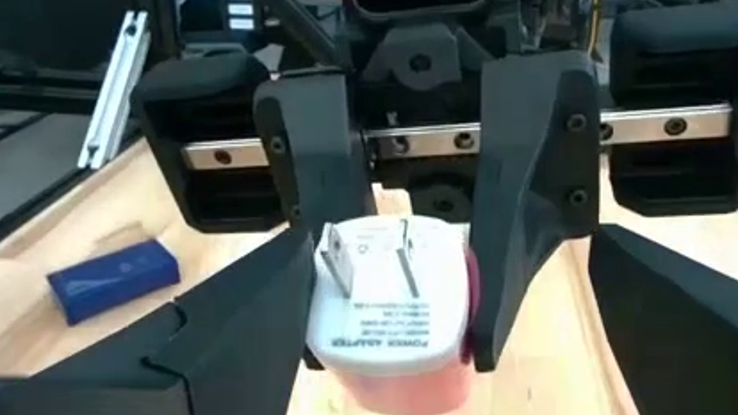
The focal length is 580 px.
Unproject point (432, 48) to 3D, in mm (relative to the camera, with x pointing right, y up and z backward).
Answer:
(19, 47, -167)

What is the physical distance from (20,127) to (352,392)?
3.166 metres

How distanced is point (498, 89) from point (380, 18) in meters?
0.051

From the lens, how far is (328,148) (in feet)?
0.501

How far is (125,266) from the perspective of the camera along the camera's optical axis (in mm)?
345

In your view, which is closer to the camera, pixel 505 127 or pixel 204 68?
pixel 505 127

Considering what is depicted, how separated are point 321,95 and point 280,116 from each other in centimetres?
1.4

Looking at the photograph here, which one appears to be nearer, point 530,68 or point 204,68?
point 530,68

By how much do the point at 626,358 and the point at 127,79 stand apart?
0.516 meters

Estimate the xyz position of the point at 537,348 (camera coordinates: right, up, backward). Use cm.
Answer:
(9.0, -7.4, -30.7)

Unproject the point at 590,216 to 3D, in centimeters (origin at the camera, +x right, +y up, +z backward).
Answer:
(6.4, -0.3, -16.4)

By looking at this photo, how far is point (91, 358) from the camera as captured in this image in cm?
6.6

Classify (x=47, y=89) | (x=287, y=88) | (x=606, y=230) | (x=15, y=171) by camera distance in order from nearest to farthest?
(x=606, y=230) → (x=287, y=88) → (x=47, y=89) → (x=15, y=171)

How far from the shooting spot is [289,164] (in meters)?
0.169

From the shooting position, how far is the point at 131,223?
0.417 m

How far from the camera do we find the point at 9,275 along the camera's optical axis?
14.32 inches

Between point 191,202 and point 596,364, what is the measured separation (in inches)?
8.53

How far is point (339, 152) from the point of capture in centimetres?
15.1

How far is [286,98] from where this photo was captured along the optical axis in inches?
6.34

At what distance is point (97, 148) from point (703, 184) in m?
0.469

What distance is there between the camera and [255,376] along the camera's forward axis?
0.264 ft

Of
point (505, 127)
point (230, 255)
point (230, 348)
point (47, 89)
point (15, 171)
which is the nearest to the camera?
point (230, 348)

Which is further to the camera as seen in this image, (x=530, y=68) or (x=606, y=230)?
(x=530, y=68)
